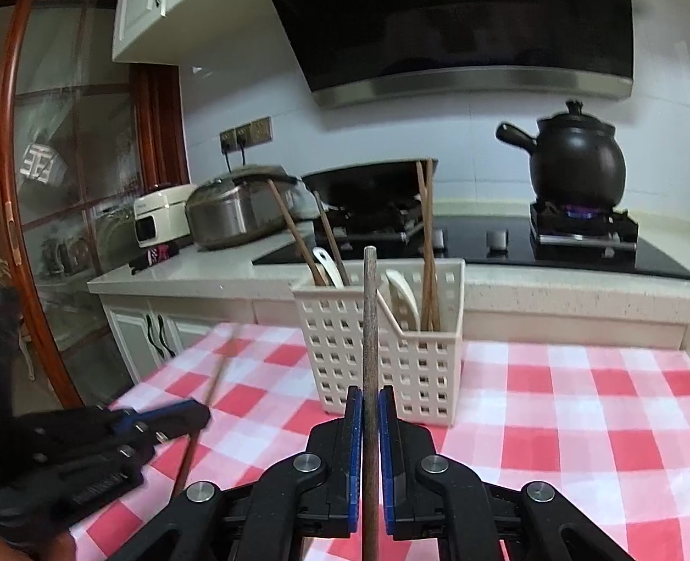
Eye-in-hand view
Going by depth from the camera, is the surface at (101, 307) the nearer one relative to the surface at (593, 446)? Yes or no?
No
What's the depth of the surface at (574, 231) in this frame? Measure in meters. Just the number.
0.517
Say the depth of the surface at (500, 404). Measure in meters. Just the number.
0.315
